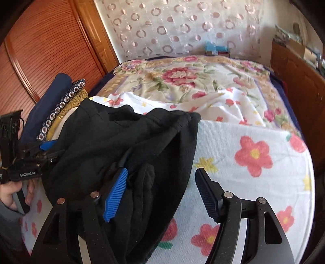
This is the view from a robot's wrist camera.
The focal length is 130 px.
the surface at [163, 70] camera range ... 40.3 in
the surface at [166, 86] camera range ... 32.9 in
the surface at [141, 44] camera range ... 58.0 in
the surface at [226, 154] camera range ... 8.7 in
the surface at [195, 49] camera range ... 53.4 in
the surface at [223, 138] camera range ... 9.6 in
